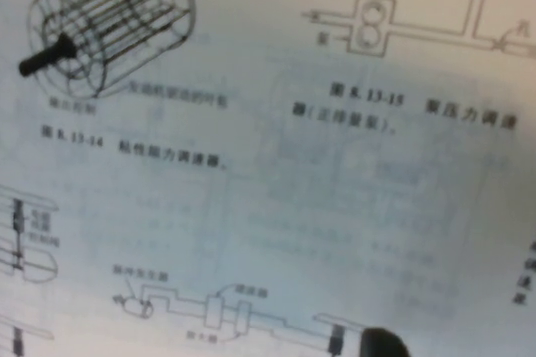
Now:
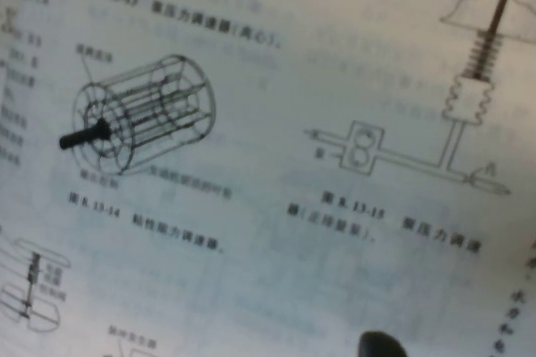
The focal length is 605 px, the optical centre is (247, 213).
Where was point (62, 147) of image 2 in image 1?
[23, 74]
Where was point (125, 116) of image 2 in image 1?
[90, 27]
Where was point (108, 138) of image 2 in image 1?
[74, 56]
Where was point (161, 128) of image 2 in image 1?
[134, 35]
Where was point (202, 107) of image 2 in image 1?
[178, 3]
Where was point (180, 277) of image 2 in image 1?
[182, 201]
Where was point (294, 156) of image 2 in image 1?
[293, 47]
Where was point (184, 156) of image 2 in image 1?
[165, 64]
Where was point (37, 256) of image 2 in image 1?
[19, 202]
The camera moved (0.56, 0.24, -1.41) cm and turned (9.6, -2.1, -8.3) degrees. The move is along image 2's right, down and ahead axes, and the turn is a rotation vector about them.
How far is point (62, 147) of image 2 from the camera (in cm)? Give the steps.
Same point in image 1: (23, 74)
Lens distortion: small
Corrected for the turn = (23, 74) rotated by (-9.6, 2.1, 8.3) degrees = (68, 151)
Shift in x = 68 - 62 = 6 px, too small to triangulate
Depth by eye ≈ 14.7 cm
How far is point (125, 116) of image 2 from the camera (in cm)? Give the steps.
Same point in image 1: (90, 27)
Lens distortion: small
Corrected for the turn = (90, 27) rotated by (-9.6, 2.1, 8.3) degrees = (139, 116)
Shift in x = 139 - 125 = 14 px
Pixels from centre = 139 - 247 = -108 px
Depth = (focal length · move right - pixels from centre · move ahead) / shift = (605 · 0.56 - (-108) · (-1.41)) / 14 = (338.8 - 152.28) / 14 = 186.52 / 14 = 13.3 cm
